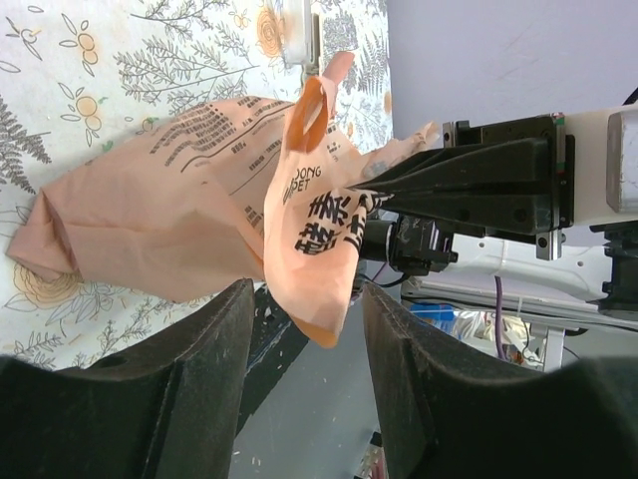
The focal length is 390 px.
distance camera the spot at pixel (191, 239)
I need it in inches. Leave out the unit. 7.5
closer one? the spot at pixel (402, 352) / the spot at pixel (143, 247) spot at pixel (402, 352)
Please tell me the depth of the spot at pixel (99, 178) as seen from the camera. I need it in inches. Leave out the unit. 7.7
